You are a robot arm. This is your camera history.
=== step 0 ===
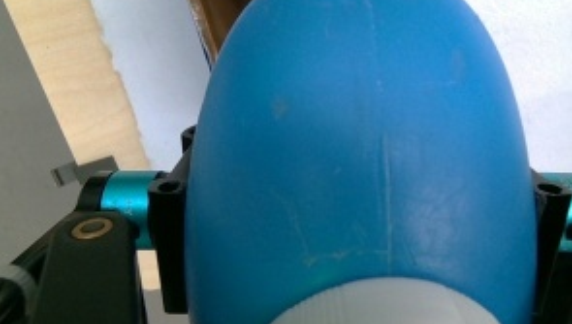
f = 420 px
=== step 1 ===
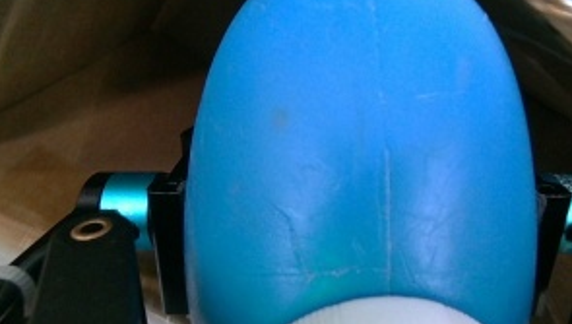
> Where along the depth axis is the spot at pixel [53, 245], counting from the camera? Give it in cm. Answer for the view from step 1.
The depth of the spot at pixel [53, 245] is 6.8 cm.
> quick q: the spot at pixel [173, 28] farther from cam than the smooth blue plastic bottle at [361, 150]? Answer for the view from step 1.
yes
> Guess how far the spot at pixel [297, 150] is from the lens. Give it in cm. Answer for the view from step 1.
The spot at pixel [297, 150] has a depth from the camera of 6.5 cm.
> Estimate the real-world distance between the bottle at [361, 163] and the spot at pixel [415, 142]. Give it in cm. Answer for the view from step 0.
The vector from the bottle at [361, 163] to the spot at pixel [415, 142] has a length of 1.0 cm.
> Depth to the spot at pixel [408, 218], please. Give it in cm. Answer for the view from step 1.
Relative to the camera, the spot at pixel [408, 218] sits at a depth of 6.1 cm.
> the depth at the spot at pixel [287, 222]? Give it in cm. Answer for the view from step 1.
The photo places the spot at pixel [287, 222] at a depth of 6.3 cm.
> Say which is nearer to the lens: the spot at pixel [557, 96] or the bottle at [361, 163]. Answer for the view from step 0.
Comparing the spot at pixel [557, 96] and the bottle at [361, 163], the smaller distance from the camera belongs to the bottle at [361, 163].
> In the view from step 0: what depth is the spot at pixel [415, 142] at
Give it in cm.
The photo places the spot at pixel [415, 142] at a depth of 6.6 cm.
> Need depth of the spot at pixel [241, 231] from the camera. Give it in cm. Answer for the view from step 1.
The spot at pixel [241, 231] appears at a camera distance of 6.5 cm.
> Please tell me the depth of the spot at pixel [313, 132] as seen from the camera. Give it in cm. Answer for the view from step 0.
From where the picture was taken, the spot at pixel [313, 132] is about 6.7 cm away.
